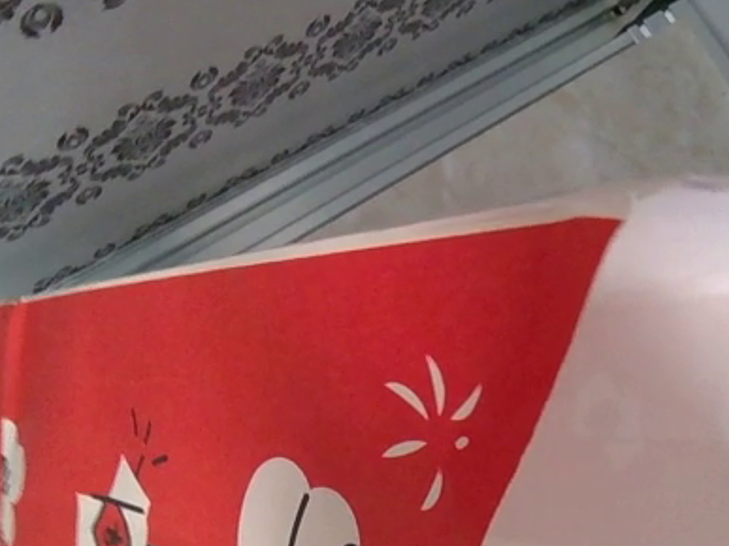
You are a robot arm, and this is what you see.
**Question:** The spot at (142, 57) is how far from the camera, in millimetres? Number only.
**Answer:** 290

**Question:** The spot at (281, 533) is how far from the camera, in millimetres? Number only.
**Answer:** 97

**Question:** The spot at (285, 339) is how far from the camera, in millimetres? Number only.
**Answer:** 97

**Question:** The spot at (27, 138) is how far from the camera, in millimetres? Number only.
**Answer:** 291

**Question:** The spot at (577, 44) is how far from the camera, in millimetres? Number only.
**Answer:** 538

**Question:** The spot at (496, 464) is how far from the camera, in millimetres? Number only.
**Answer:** 68

